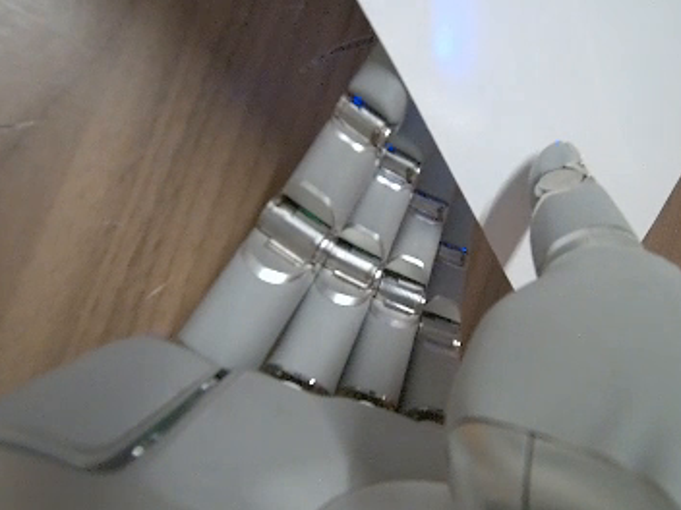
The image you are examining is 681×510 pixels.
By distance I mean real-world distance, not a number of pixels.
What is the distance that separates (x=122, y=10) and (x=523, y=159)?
124 millimetres

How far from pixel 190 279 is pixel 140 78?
0.059 meters

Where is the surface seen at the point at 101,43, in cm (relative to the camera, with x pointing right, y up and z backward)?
(-6.5, 5.5, -14.3)

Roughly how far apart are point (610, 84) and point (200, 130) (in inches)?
5.47

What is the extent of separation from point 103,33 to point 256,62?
0.143 ft

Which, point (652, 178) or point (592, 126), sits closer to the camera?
point (592, 126)

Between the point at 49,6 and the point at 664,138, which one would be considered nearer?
the point at 49,6

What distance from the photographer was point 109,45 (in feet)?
0.474

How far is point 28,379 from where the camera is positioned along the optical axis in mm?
140

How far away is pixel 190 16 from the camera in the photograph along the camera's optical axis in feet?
0.506

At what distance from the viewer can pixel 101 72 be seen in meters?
0.144

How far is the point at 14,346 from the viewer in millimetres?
138

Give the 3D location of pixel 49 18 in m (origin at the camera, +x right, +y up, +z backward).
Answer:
(-0.074, 0.057, -0.137)

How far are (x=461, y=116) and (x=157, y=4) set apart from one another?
98 mm

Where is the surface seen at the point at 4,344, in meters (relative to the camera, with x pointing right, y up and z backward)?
(-0.090, -0.024, -0.138)

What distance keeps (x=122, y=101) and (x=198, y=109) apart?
0.021 metres

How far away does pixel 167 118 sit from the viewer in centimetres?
15.3

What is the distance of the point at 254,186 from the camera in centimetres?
16.8

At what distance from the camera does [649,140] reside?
0.502 ft

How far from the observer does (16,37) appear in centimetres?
13.5
